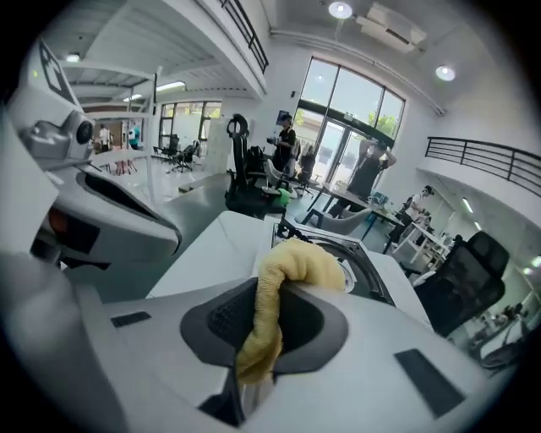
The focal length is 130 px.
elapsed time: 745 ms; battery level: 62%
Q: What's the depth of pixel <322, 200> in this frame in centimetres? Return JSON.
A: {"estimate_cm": 351}
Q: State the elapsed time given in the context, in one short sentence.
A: The elapsed time is 745 ms.
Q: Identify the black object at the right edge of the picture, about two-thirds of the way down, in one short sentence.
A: It is a black office chair.
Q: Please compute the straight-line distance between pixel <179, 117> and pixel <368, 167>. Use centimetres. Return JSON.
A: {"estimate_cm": 645}
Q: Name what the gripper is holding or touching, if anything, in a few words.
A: A yellow cloth
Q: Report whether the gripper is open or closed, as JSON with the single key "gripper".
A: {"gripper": "closed"}
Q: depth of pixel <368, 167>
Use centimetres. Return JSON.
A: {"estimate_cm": 155}
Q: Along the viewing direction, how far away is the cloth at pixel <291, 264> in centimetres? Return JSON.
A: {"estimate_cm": 9}
